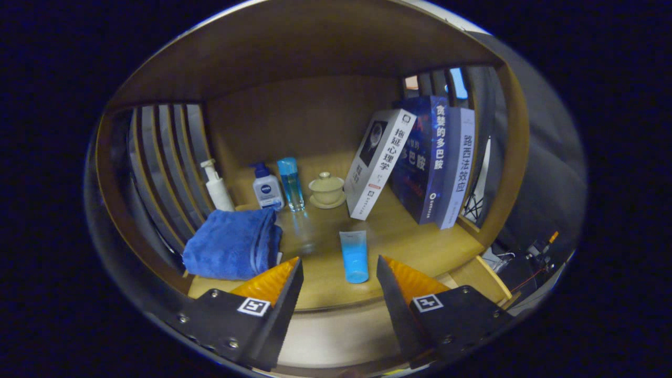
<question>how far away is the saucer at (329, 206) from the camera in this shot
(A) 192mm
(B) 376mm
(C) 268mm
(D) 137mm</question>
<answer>B</answer>
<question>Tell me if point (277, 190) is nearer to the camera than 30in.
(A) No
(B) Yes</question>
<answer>B</answer>
